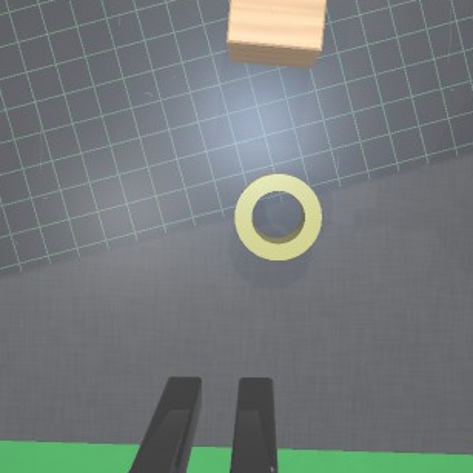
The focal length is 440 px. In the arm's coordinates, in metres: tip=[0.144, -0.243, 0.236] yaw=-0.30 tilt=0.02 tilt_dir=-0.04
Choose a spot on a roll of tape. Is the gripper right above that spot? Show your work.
Roll of tape: pixel (285, 242)
Where the gripper would land: (239, 250)
Offset right in the picture ≈ 0.028 m
Offset up in the picture ≈ 0.009 m
Picture right, in the arm's axes = (cos(yaw), sin(yaw)) = (cos(-0.30), sin(-0.30)) = (0.955, -0.296)
Picture up, in the arm's axes = (-sin(yaw), cos(yaw)) = (0.296, 0.955)
Move = offset right × picture right + offset up × picture up = 0.028 × (0.955, -0.296) + 0.009 × (0.296, 0.955) = (0.029, 0.000) m
Goal = tip + move = (0.144, -0.243) + (0.029, 0.000) = (0.173, -0.243) m
Length of the move = √(0.029² + 0.000²) = 0.029 m
Lined up (within 0.02 m)? 0.029 ≥ 0.02, so no
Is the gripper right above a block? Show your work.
Block: pixel (276, 13)
Where the gripper would land: (239, 250)
Offset right in the picture ≈ 0.020 m
Offset up in the picture ≈ 0.135 m
Picture right, in the arm's axes = (cos(yaw), sin(yaw)) = (cos(-0.30), sin(-0.30)) = (0.955, -0.296)
Picture up, in the arm's axes = (-sin(yaw), cos(yaw)) = (0.296, 0.955)
Move = offset right × picture right + offset up × picture up = 0.020 × (0.955, -0.296) + 0.135 × (0.296, 0.955) = (0.059, 0.123) m
Goal = tip + move = (0.144, -0.243) + (0.059, 0.123) = (0.203, -0.120) m
Length of the move = √(0.059² + 0.123²) = 0.136 m
Lined up (within 0.02 m)? 0.136 ≥ 0.02, so no
